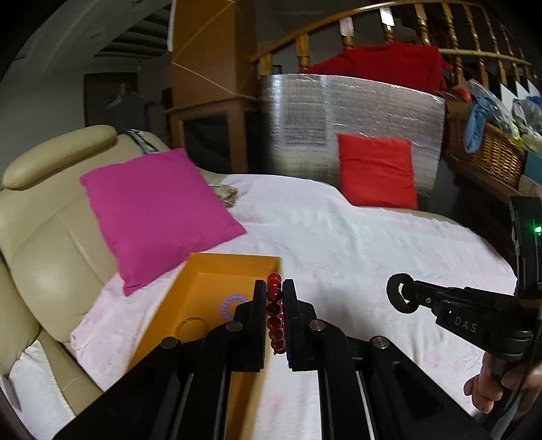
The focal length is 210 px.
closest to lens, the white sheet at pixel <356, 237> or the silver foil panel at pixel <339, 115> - the white sheet
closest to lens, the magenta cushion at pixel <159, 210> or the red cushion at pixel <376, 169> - the magenta cushion
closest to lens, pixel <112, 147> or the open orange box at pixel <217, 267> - the open orange box at pixel <217, 267>
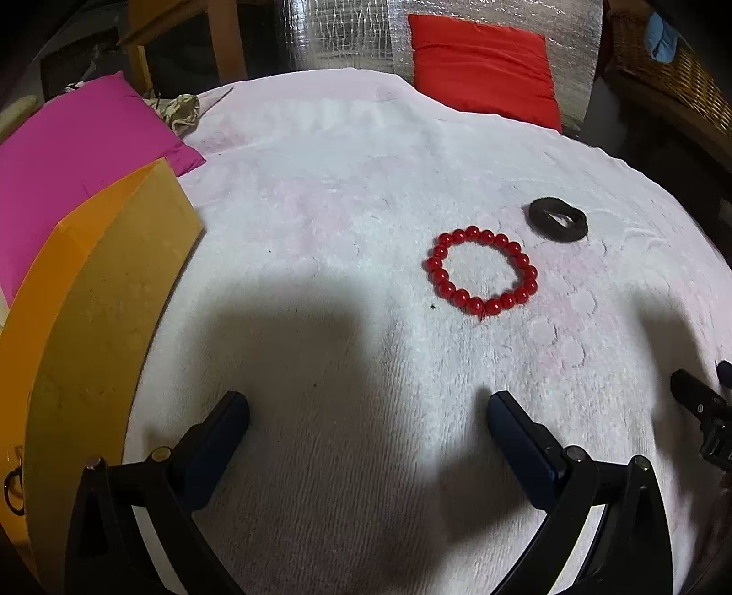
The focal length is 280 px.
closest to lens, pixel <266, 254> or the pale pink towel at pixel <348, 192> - pixel <266, 254>
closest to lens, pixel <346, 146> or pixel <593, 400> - pixel <593, 400>
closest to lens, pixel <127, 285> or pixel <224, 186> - pixel <127, 285>
